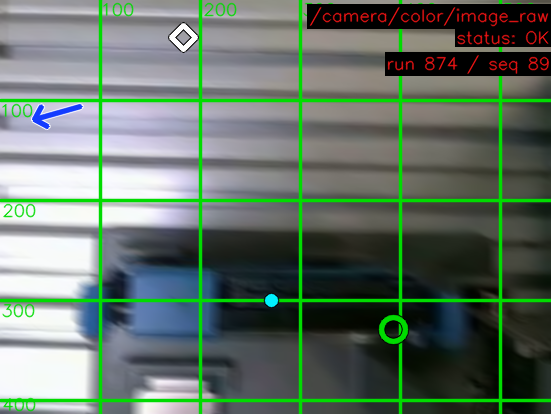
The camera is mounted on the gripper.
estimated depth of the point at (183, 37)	346 millimeters.
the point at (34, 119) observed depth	338 millimeters.
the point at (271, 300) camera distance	194 millimeters.
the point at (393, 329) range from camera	198 millimeters.
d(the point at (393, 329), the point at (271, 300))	38 millimeters.
